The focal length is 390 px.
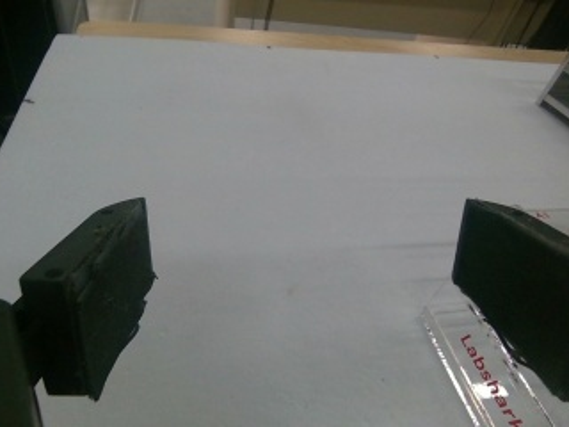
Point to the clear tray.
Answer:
(480, 374)

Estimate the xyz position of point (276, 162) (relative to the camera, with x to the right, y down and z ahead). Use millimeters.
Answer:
(-6, -34, 257)

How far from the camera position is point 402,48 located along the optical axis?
514 mm

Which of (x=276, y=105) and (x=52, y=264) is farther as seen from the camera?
(x=276, y=105)

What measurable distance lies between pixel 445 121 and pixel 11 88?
1.320 metres

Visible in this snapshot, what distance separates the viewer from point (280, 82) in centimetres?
34.3

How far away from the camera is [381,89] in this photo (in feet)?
1.207

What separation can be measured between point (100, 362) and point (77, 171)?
179mm

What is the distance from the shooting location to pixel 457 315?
0.620ft

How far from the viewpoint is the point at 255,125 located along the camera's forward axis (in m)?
0.286

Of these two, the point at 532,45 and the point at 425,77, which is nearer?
the point at 425,77

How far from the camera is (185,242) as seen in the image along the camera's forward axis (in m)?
0.195

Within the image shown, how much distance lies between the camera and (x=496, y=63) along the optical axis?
0.476 metres

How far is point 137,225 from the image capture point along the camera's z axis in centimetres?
8.6

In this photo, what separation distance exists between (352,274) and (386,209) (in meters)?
0.062

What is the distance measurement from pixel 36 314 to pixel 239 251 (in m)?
0.136

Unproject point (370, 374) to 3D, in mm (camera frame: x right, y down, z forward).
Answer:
(36, 67, 163)
